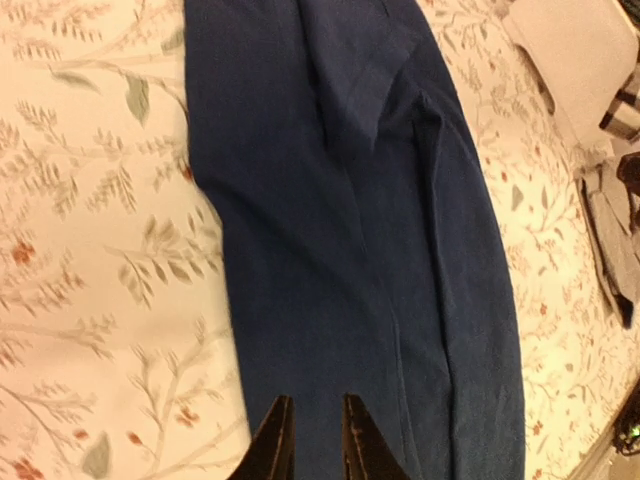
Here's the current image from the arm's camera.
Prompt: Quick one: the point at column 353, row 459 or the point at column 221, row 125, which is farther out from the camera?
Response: the point at column 221, row 125

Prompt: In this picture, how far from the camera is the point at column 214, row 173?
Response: 18.3 centimetres

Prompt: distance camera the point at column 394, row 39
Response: 24.7 centimetres

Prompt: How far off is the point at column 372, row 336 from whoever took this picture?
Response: 19.8 centimetres

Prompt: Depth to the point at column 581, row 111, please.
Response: 32.6 centimetres

